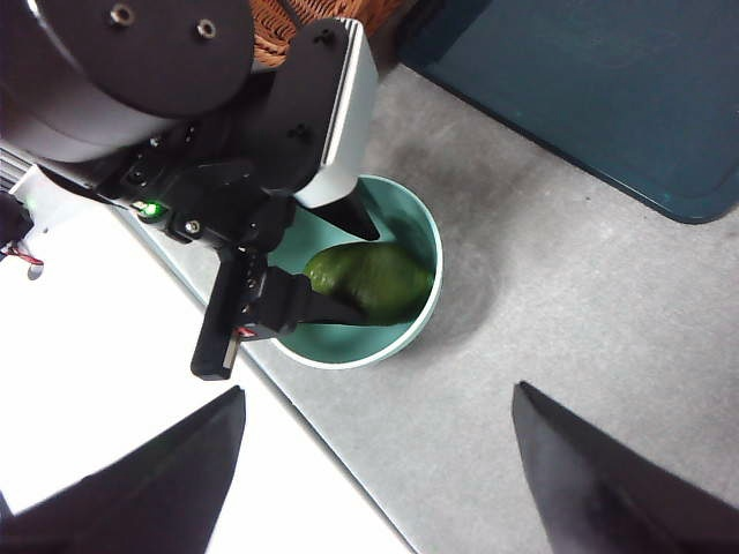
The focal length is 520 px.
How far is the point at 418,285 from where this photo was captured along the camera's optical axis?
0.997 ft

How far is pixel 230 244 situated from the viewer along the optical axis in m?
0.22

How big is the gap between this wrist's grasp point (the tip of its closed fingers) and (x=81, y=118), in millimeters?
102

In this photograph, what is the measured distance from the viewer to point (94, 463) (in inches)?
14.93

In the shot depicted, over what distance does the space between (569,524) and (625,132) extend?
0.29 metres

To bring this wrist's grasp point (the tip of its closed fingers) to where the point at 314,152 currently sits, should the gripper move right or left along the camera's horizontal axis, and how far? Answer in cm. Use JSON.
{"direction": "left", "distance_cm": 2.3}

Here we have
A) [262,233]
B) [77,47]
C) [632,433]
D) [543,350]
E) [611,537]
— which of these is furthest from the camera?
[543,350]

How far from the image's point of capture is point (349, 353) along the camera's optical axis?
308 millimetres

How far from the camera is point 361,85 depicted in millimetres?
192

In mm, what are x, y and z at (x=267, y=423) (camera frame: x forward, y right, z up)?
(347, -74, -98)

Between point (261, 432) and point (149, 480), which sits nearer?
point (149, 480)

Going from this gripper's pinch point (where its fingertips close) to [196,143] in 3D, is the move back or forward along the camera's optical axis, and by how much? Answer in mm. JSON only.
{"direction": "forward", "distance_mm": 64}

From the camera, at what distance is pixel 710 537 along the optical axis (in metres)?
0.07

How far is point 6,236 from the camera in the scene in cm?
46.3

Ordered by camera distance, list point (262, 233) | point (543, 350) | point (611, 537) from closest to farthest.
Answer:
point (611, 537), point (262, 233), point (543, 350)

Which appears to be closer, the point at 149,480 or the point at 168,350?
the point at 149,480

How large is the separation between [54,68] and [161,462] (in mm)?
91

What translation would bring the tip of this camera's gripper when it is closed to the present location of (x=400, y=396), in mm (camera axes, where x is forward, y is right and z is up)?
(203, 12, -46)

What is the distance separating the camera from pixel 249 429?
350mm

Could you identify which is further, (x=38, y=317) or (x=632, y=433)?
(x=38, y=317)

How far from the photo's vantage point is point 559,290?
12.38 inches

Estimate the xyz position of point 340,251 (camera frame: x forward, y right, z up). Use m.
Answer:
(0.314, -0.023, 0.015)

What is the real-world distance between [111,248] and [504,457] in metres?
0.35

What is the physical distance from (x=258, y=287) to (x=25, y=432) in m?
0.31

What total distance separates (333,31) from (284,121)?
0.04m

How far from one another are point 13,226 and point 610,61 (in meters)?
0.50

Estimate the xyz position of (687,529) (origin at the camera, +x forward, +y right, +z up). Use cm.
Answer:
(6.7, 4.0, -3.3)
